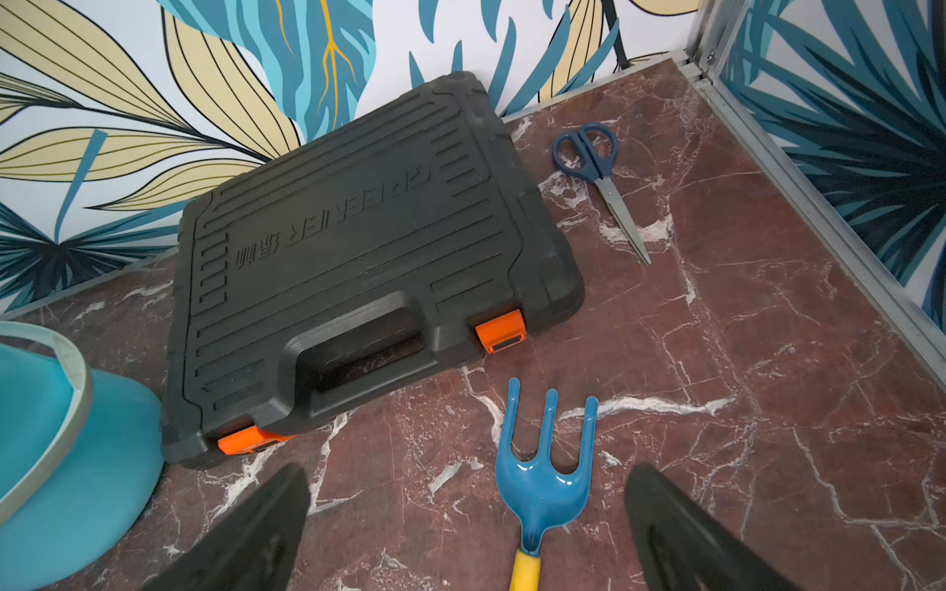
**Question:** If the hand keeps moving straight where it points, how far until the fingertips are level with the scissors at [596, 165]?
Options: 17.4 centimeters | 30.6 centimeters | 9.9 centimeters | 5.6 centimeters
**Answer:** 30.6 centimeters

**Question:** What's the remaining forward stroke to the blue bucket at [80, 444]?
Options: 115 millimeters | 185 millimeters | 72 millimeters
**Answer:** 115 millimeters

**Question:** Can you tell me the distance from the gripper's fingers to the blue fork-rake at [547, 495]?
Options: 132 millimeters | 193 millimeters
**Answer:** 193 millimeters

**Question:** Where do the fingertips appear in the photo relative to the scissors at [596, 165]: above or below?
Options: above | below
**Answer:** below

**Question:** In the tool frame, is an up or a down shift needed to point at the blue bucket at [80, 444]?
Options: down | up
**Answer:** down

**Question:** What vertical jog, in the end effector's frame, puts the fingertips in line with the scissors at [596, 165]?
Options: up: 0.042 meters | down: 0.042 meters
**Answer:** up: 0.042 meters

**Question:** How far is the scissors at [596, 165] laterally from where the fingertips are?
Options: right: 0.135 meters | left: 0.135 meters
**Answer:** right: 0.135 meters

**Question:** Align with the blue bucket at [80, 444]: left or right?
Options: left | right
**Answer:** left

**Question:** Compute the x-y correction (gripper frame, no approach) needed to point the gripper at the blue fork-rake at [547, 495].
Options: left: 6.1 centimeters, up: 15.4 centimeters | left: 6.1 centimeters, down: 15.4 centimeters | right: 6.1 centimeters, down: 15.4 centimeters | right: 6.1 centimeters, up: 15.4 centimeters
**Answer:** right: 6.1 centimeters, down: 15.4 centimeters

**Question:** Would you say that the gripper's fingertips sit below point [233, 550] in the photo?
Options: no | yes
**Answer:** no

